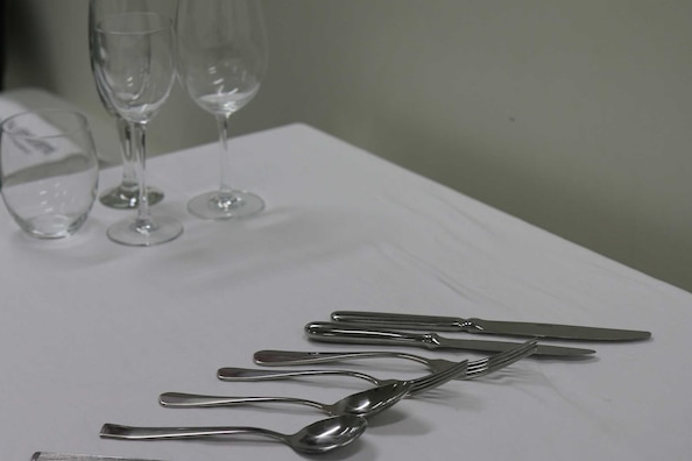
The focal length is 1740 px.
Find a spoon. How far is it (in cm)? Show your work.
Location: (297, 440)
Edges: (101, 433), (360, 433)
Size in the image = 360 - 101 = 259 px
Actual size ≈ 17.0 cm
Depth = focal length * actual size / size in the image = 1740 * 17.0 / 259 = 114.2 cm
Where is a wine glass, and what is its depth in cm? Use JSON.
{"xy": [221, 64], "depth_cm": 145.3}
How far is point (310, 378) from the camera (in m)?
1.227
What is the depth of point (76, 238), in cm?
146.5
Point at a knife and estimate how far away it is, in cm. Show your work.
Location: (491, 327)
Edges: (332, 316), (649, 337)
Size in the image = sqrt((649 - 332)^2 + (337 - 316)^2) = 318 px
Actual size ≈ 23.2 cm
Depth = focal length * actual size / size in the image = 1740 * 23.2 / 318 = 126.9 cm
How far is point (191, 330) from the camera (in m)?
1.304
